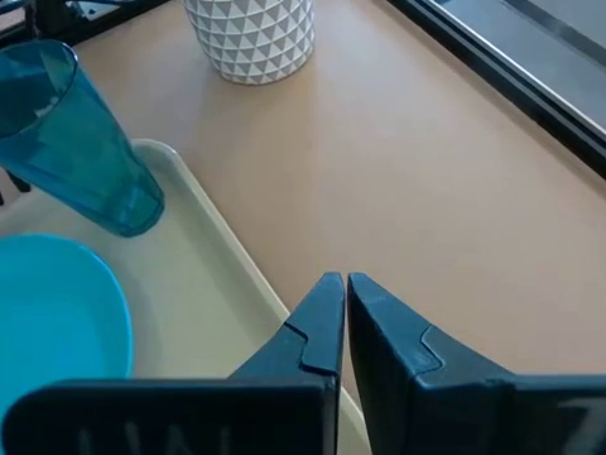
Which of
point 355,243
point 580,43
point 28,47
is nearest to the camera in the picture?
point 28,47

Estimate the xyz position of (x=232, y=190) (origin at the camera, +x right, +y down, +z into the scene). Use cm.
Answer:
(-7.1, -3.8, 42.1)

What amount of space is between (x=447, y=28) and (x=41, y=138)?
0.429m

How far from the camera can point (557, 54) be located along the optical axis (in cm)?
167.7

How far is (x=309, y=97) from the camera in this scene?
0.468 m

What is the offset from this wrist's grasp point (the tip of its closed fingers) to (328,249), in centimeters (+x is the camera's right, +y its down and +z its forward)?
(1.0, 0.0, 25.6)

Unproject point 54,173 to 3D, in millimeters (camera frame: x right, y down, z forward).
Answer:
(-172, -37, 289)

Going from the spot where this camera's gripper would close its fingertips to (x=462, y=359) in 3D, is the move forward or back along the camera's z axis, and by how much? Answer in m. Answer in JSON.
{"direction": "back", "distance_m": 0.045}

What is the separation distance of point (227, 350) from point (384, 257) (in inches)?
5.94

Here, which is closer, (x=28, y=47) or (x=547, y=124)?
(x=28, y=47)

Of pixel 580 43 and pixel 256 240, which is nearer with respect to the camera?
pixel 256 240

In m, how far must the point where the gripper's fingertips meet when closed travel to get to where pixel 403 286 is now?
0.243

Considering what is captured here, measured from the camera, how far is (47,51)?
28.7 cm

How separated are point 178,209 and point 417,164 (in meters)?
0.236

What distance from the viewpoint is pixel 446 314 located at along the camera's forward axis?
0.324 m

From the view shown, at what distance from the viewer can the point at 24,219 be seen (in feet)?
1.405

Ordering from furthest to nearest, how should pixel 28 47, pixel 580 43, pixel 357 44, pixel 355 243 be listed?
pixel 580 43
pixel 357 44
pixel 355 243
pixel 28 47

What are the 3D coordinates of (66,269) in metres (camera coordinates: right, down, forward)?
(-0.214, 0.038, 0.376)

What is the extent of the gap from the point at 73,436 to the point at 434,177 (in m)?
0.383

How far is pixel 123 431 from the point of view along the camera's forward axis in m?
0.036

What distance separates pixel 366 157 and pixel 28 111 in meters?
0.285

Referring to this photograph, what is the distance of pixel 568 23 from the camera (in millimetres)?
1752

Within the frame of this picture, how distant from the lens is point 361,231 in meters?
0.369

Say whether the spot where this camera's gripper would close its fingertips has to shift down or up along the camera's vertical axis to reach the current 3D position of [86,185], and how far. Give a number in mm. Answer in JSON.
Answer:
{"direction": "up", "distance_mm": 51}

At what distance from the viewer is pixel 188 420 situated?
36 mm

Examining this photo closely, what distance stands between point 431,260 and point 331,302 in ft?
0.919

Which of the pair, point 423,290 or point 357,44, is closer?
point 423,290
